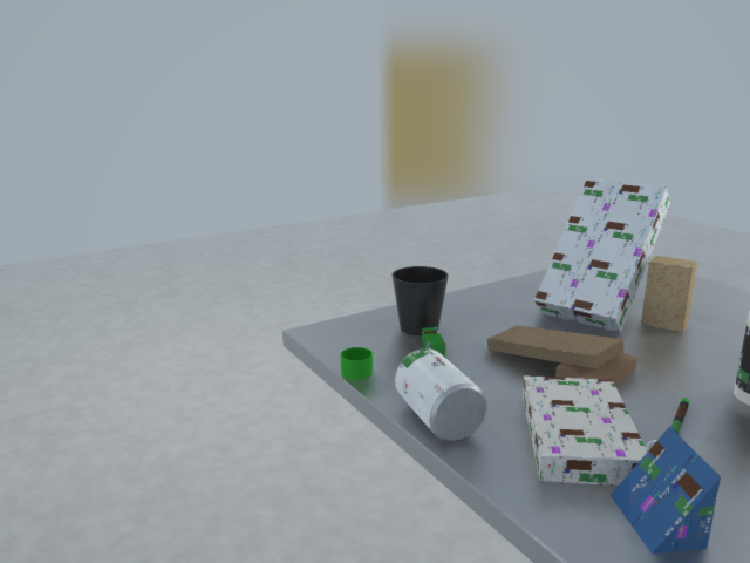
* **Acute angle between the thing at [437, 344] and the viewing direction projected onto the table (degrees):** 7 deg
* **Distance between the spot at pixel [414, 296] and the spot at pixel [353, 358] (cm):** 15 centimetres
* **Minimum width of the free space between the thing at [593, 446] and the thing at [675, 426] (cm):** 4 centimetres
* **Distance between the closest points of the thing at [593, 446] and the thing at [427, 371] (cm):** 5 centimetres
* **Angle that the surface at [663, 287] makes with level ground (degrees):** 90 deg
